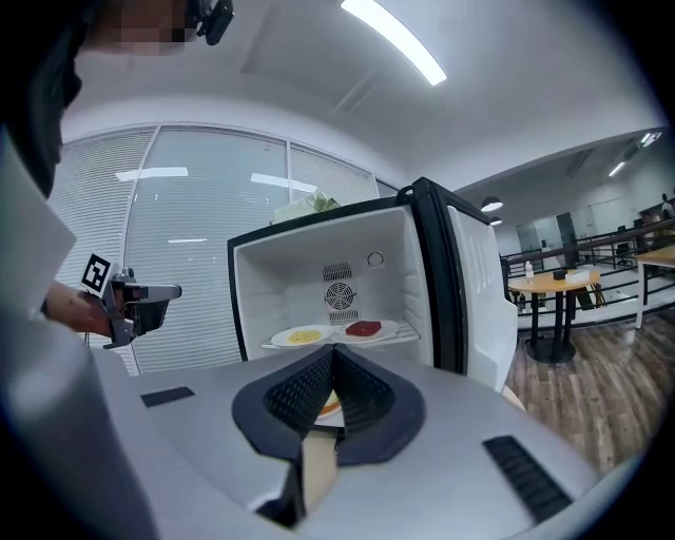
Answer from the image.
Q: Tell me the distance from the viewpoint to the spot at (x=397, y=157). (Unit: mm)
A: 2404 mm.
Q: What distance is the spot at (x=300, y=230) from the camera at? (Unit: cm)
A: 29.5 cm.
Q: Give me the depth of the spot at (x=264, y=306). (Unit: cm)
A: 39.6 cm.
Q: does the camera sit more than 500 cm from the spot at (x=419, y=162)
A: No.
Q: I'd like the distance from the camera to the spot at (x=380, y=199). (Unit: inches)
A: 10.4 in.
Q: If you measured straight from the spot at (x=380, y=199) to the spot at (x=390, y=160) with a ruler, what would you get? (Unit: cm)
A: 269.6 cm.
